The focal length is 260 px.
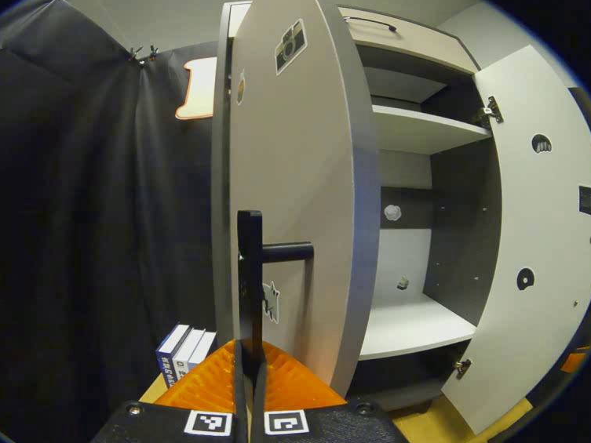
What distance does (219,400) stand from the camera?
0.203 ft

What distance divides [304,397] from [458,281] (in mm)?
178

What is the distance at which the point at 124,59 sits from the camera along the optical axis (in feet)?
0.745

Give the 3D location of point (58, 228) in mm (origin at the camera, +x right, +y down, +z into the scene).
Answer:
(-254, 5, 182)

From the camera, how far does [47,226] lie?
0.554 feet

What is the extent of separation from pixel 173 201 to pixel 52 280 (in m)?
0.191

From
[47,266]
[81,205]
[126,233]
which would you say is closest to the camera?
[47,266]

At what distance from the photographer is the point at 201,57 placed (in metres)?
0.278

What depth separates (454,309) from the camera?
0.584 feet

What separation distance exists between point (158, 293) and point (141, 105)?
11.97 inches

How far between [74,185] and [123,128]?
0.361 ft

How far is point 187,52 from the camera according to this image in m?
0.274

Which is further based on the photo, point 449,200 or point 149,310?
point 149,310

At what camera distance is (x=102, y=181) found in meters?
0.233

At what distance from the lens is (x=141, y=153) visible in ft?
0.901

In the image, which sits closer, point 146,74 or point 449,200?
point 449,200

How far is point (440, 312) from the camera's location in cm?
18.3

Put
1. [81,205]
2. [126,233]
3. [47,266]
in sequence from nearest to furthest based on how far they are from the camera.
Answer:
[47,266] < [81,205] < [126,233]

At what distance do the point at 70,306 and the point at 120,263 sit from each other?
96 mm

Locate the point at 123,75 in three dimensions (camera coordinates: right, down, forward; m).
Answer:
(-0.229, -0.247, 0.237)

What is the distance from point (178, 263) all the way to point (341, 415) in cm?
29.3

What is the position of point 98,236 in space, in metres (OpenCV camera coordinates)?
(-0.232, 0.018, 0.231)

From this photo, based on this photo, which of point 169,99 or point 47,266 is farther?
point 169,99
